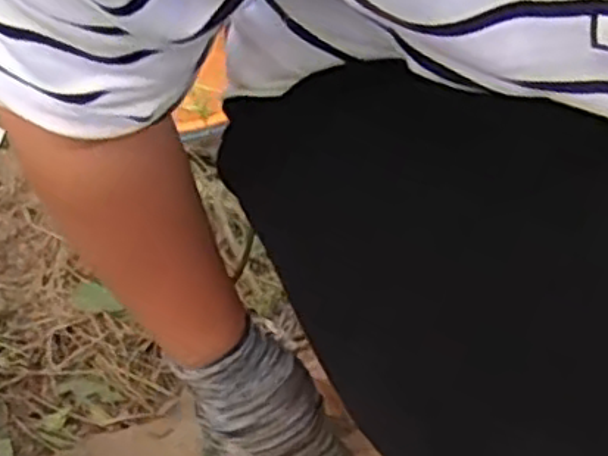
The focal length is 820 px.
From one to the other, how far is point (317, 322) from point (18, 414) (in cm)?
45.6

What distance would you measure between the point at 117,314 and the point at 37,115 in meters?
0.502

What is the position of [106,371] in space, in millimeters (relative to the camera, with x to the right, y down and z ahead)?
(-193, 140, 781)

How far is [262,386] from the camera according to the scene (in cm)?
51.9

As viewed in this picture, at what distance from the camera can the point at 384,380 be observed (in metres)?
0.384

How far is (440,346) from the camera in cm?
37.2

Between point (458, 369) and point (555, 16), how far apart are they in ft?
0.620

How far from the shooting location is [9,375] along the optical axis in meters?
0.763

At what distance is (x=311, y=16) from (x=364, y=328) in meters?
0.143

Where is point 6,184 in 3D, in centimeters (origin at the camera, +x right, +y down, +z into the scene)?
(-33.1, -4.8, 90.3)

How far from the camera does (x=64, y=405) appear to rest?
75.4 centimetres

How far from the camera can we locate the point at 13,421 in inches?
29.37

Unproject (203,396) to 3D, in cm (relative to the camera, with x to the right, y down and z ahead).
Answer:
(-6.5, 11.0, 52.6)

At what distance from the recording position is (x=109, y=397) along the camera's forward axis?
763 millimetres

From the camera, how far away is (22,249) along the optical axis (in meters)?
0.854

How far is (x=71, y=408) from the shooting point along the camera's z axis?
0.753 meters
